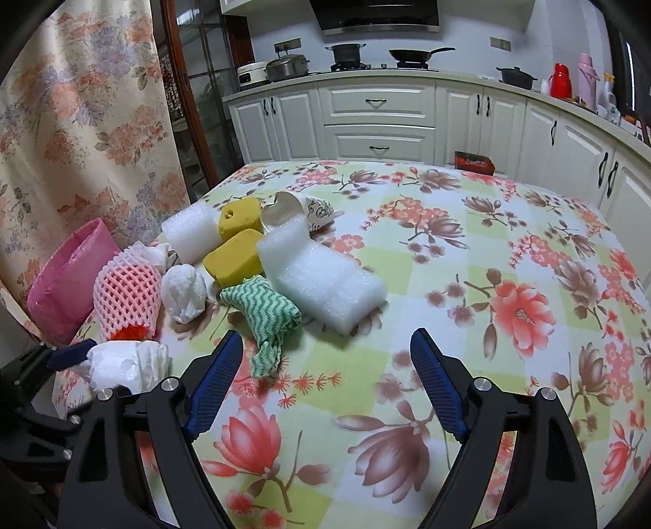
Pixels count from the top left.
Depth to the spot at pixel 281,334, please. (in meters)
around 0.19 meters
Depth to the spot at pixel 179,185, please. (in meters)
around 0.63 meters
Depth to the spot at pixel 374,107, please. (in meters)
around 1.30 meters
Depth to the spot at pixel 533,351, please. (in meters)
around 0.14 meters
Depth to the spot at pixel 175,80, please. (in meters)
around 1.19 meters
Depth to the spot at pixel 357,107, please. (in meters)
around 1.33 meters
